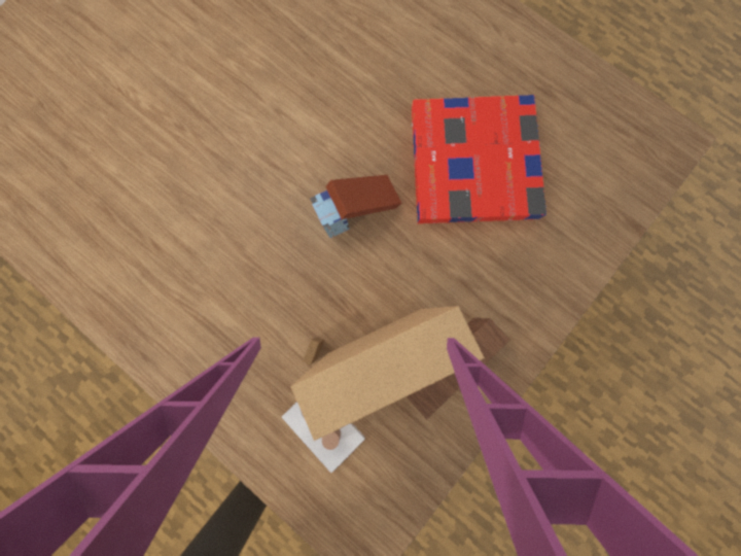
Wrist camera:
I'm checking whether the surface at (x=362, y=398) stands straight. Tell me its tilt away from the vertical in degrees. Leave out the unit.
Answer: 90
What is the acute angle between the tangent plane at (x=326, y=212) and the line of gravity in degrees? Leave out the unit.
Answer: 90
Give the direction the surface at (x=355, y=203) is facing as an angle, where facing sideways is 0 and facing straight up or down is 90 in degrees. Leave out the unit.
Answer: 53
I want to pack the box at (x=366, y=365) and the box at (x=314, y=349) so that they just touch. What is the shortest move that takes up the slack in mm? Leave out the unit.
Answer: 14
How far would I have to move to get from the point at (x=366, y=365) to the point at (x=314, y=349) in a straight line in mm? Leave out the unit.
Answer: 212
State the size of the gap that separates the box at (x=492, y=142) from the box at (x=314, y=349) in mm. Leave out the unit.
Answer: 270
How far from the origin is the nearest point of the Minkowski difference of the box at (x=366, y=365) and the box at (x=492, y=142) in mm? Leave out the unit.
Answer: 157
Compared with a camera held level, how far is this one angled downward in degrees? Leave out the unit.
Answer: 84
